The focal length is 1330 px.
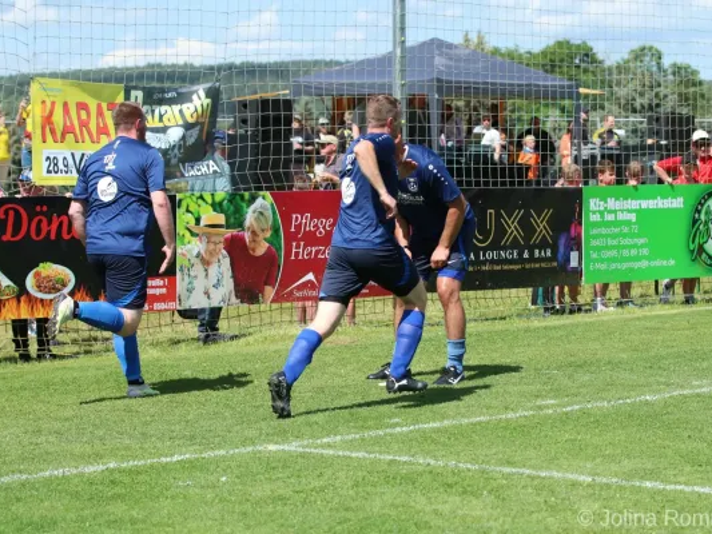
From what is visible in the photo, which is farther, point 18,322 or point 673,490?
point 18,322

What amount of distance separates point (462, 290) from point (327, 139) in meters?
2.83

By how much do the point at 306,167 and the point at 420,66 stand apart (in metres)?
2.06

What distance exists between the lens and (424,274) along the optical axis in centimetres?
1033

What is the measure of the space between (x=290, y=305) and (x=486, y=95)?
3.68 meters

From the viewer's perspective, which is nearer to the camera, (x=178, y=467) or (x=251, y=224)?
(x=178, y=467)

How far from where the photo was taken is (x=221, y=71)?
46.4 feet

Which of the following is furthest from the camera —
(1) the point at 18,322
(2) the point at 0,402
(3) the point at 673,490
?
(1) the point at 18,322

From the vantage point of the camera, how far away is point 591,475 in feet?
21.4

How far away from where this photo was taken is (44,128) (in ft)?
42.7

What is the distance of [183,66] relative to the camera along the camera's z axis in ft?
45.7

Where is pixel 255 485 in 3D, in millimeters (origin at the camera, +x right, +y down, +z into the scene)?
(-491, 1071, 6522)

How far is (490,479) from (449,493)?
35 cm

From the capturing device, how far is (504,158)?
16.4 meters

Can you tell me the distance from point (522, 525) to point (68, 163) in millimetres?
8613

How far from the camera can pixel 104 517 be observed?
599cm

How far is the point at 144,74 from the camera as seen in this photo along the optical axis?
45.0ft

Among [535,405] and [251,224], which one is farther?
[251,224]

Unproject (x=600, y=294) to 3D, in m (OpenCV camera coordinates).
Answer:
(3.05, 0.34, 16.58)

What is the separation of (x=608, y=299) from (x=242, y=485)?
11.0m

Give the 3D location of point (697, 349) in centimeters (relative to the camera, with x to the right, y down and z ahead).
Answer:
(305, 73, 1185)

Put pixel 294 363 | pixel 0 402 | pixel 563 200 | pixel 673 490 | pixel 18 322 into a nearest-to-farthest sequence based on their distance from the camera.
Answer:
pixel 673 490, pixel 294 363, pixel 0 402, pixel 18 322, pixel 563 200

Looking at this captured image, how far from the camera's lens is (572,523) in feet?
18.3
